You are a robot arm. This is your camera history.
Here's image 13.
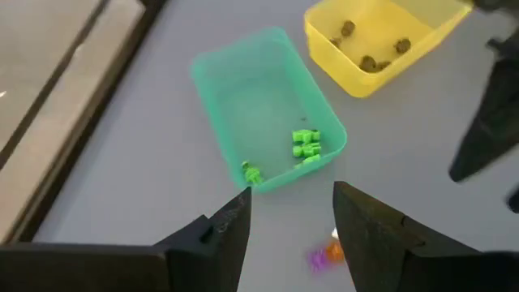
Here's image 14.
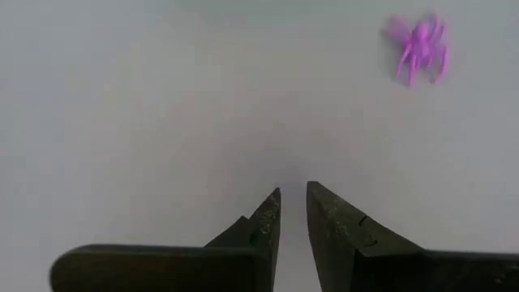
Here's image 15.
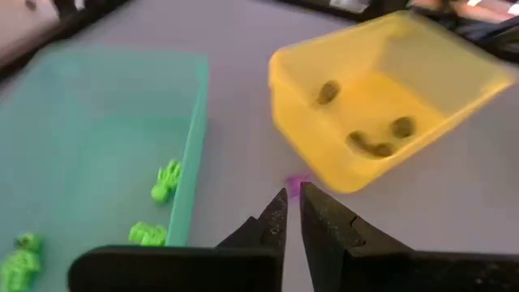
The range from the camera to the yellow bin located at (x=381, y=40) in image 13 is 37.7cm.
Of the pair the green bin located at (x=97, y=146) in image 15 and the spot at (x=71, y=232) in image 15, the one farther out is the green bin located at (x=97, y=146) in image 15.
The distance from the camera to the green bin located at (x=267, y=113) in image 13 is 35.8cm.
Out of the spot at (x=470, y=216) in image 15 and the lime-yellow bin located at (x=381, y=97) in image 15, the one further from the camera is the lime-yellow bin located at (x=381, y=97) in image 15.
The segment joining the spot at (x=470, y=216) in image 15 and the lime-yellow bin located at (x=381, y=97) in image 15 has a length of 14.3cm.
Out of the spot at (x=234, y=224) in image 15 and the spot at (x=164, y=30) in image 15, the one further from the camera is the spot at (x=164, y=30) in image 15.
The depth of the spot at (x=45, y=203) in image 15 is 20.0cm.
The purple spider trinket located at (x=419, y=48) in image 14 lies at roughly 12.2cm from the camera.
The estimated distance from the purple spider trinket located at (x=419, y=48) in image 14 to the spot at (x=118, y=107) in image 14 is 14.1cm.
